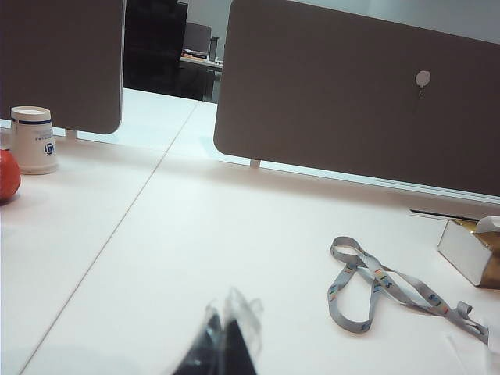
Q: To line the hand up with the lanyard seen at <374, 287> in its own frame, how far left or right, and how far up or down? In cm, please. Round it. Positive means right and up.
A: 15, -25
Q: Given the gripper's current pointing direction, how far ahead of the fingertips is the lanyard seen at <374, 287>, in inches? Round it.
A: 11
